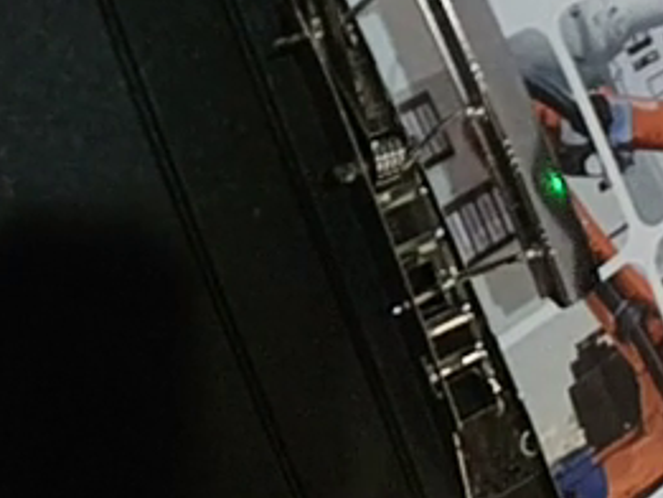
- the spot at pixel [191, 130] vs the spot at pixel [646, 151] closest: The spot at pixel [191, 130].
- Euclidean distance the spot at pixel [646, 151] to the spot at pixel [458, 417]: 2.6 in.
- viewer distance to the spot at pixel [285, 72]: 5.7 in.
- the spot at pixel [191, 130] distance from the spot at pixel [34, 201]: 1.1 in.
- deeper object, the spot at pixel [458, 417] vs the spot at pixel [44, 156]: The spot at pixel [458, 417].
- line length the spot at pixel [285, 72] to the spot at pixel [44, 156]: 1.7 in.
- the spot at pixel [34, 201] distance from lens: 5.2 in.
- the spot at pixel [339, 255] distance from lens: 5.8 in.
